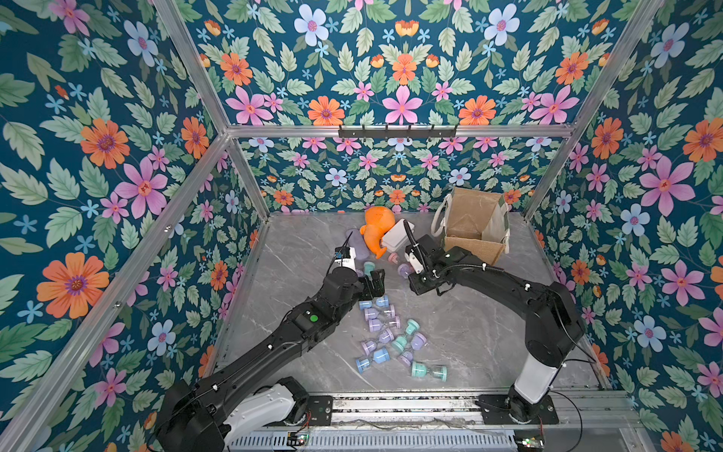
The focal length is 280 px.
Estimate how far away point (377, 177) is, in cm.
111.8
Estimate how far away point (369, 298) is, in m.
0.686
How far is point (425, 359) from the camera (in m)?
0.846
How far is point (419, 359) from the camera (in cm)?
83.9
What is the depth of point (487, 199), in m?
0.996
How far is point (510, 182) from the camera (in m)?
1.142
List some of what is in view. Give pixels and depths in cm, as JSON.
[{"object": "orange plush toy", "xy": [379, 220], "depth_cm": 110.3}, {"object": "blue hourglass", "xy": [358, 361], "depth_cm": 80.9}, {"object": "teal hourglass", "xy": [412, 326], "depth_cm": 88.3}, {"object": "purple hourglass", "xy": [369, 346], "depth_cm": 83.2}]
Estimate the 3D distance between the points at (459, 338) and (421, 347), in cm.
13.1
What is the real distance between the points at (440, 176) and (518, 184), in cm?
33.5
